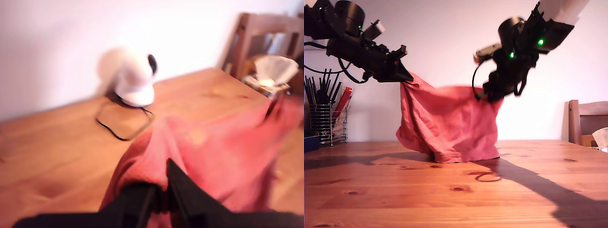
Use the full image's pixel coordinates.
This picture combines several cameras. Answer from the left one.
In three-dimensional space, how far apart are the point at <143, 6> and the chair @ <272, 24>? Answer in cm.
51.0 cm
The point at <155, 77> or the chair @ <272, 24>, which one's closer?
The point at <155, 77>
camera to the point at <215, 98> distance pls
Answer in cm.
61.9 cm
